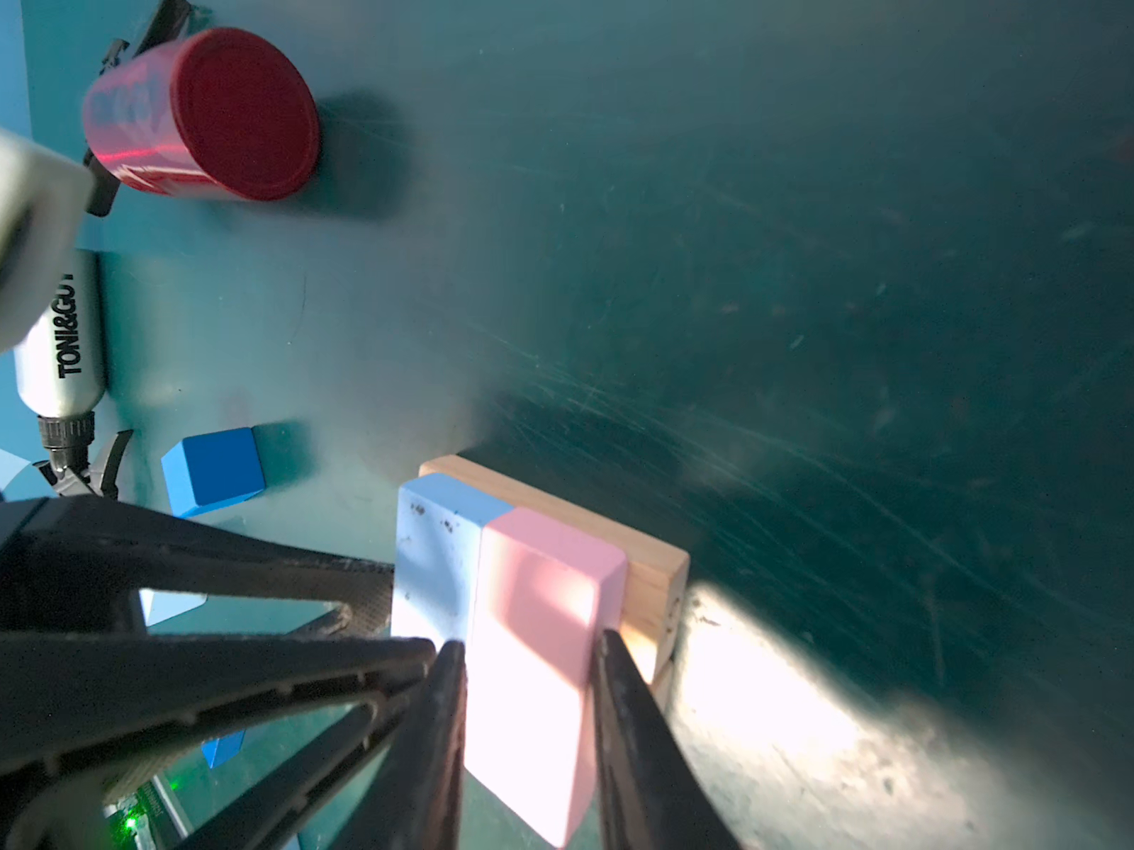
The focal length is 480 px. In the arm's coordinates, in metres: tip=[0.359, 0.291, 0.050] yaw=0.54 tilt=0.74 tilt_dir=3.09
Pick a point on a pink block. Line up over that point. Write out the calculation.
Pink block: at (539, 588)
Where the gripper would land: (532, 645)
Error right in the picture ~ 0.001 m
Error up in the picture ~ 0.012 m
Picture right, in the arm's axes = (cos(yaw), sin(yaw)) = (cos(0.54), sin(0.54)) = (0.858, 0.514)
Picture up, in the arm's axes = (-sin(yaw), cos(yaw)) = (-0.514, 0.858)
Move = error right * picture right + error up * picture up = 0.001 * (0.858, 0.514) + 0.012 * (-0.514, 0.858) = (-0.005, 0.011) m
Target = tip + move = (0.359, 0.291) + (-0.005, 0.011) = (0.354, 0.302) m
Length of the move = sqrt((-0.005)**2 + 0.011**2) = 0.012 m
Lined up before moving (within 0.02 m)? 0.012 < 0.02, so yes
